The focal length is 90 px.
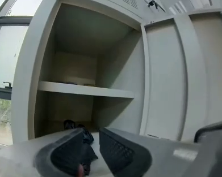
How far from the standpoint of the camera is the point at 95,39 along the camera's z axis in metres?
0.334

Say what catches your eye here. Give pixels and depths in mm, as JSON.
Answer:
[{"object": "single shelf", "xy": [80, 88], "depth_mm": 190}]

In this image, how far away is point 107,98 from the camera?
407 mm

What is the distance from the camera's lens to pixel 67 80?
18.31 inches

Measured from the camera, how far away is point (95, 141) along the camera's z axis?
318 millimetres

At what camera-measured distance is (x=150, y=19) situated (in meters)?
0.263

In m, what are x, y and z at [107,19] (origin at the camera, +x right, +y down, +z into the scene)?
(-0.001, -0.204, 0.213)

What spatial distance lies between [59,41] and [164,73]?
1.443 ft

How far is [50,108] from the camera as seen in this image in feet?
1.369

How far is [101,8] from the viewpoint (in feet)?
0.553

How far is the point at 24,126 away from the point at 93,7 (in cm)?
29.6

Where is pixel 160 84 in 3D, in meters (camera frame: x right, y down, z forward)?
(0.124, -0.010, 0.212)

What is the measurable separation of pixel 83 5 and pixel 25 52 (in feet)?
0.593

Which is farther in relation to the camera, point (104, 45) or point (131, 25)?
point (104, 45)

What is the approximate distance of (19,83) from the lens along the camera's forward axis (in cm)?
7.8

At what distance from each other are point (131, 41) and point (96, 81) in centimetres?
33.8

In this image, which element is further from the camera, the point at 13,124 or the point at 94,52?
the point at 94,52

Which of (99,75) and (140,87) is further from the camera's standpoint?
(99,75)
